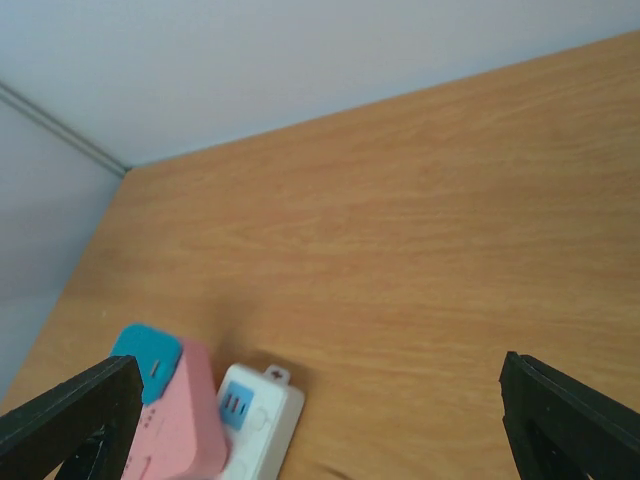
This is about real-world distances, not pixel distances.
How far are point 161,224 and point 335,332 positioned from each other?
1.346ft

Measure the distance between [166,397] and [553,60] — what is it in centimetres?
47.8

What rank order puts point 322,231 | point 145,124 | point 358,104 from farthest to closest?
point 145,124, point 358,104, point 322,231

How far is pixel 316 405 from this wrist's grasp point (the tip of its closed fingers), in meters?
0.261

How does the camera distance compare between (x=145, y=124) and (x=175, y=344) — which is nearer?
(x=175, y=344)

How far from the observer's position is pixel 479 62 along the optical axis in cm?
40.4

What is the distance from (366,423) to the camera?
302 mm

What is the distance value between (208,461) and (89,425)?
0.871 ft

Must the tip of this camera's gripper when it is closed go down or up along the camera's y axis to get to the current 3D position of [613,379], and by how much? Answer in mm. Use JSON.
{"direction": "down", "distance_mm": 51}

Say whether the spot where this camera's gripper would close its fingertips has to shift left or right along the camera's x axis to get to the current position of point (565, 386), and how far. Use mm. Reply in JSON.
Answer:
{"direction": "right", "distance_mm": 46}

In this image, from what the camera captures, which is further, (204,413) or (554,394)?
(204,413)

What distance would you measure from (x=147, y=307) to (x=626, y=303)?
0.533 m

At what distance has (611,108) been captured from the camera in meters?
0.315

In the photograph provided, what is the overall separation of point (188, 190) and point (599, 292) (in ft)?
1.877

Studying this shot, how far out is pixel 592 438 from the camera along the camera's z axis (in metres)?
0.063

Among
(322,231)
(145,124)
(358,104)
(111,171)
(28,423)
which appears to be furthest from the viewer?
(111,171)

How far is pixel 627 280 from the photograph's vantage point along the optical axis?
25.3cm

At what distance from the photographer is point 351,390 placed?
32.1 centimetres

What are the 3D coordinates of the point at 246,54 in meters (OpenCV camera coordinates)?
(-0.086, -0.223, 0.479)

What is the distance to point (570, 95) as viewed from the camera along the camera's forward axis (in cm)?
34.1

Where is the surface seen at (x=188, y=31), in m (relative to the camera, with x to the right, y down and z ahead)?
(-0.155, -0.248, 0.470)

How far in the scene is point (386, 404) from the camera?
30.0 cm

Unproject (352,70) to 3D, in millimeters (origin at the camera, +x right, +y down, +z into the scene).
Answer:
(41, -195, 458)

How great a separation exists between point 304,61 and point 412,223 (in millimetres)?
242

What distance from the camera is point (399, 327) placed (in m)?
0.325

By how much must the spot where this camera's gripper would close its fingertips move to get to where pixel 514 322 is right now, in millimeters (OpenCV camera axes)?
(140, 27, 183)

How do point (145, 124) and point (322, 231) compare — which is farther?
point (145, 124)
